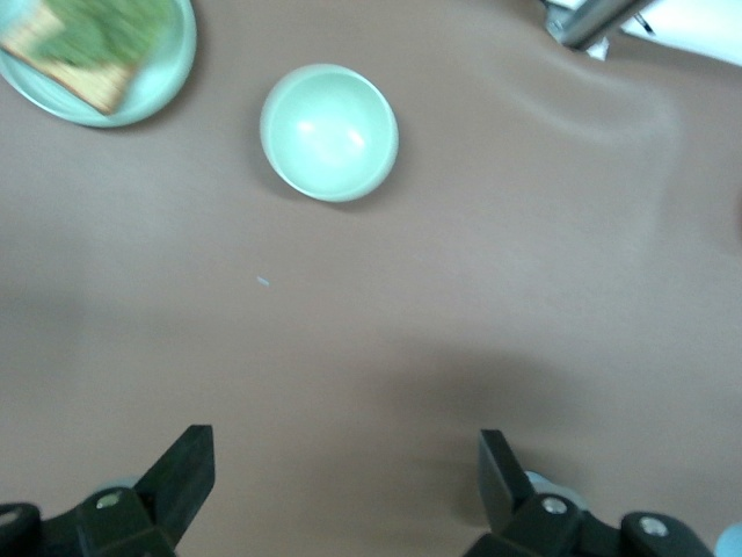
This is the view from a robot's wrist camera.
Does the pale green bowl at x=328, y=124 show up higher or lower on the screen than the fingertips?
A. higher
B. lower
A. higher

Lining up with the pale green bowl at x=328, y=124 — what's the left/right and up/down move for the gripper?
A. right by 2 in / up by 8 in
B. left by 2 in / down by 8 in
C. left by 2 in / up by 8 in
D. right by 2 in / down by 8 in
C. left by 2 in / up by 8 in

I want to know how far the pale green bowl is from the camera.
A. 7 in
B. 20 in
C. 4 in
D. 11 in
B. 20 in

